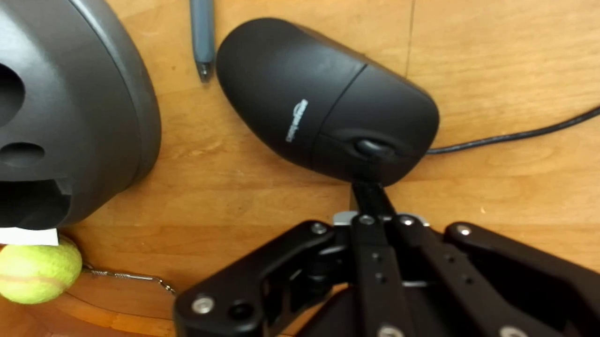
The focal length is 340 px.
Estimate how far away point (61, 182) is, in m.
0.24
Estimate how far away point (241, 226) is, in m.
0.25
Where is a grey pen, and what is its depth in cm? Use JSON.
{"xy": [205, 61], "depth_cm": 17.0}
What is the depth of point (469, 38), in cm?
13.7
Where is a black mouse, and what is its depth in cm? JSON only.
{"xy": [344, 118], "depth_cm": 14.0}
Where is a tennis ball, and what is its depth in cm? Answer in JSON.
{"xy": [40, 268], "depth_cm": 29.2}
